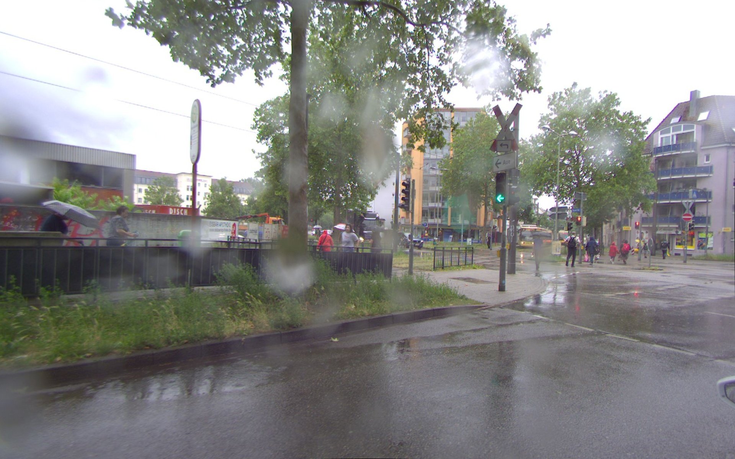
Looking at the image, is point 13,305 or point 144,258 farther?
point 144,258

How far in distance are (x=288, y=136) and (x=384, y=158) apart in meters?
25.6

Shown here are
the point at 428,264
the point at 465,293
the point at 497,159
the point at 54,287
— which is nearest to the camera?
the point at 54,287

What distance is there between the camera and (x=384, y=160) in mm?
31141

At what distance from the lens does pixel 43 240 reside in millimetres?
5674

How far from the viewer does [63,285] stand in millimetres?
5839

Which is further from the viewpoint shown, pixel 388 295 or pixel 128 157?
pixel 128 157

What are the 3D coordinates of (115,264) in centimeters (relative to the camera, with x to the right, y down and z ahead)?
(-422, 51, 624)

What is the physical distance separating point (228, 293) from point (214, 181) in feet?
197

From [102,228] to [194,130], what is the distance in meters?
2.81

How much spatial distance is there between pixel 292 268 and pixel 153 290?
7.09ft

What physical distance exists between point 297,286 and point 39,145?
1889cm

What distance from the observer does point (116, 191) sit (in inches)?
795

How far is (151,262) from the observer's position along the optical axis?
6643 mm

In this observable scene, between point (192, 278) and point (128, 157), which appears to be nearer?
point (192, 278)

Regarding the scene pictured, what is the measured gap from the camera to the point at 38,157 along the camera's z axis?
17912mm

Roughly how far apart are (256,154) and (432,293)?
21.7m

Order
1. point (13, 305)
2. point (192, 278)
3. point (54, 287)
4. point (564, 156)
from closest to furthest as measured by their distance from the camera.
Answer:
point (13, 305), point (54, 287), point (192, 278), point (564, 156)

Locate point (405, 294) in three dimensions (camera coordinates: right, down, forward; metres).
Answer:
(0.73, 1.24, 7.80)

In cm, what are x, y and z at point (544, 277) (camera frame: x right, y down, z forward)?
(617, 154, 1332)

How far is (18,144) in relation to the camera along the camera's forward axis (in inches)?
682

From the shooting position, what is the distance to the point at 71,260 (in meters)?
5.90

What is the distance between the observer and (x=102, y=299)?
17.3ft
